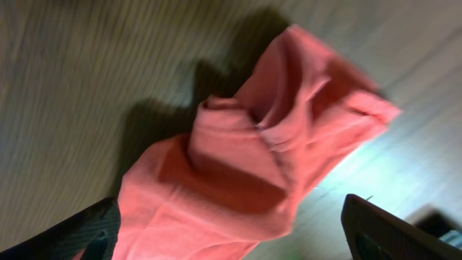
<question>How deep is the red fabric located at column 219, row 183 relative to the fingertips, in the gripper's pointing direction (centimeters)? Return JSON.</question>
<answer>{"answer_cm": 5.4}</answer>
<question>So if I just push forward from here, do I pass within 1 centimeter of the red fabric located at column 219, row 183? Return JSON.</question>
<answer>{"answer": false}</answer>
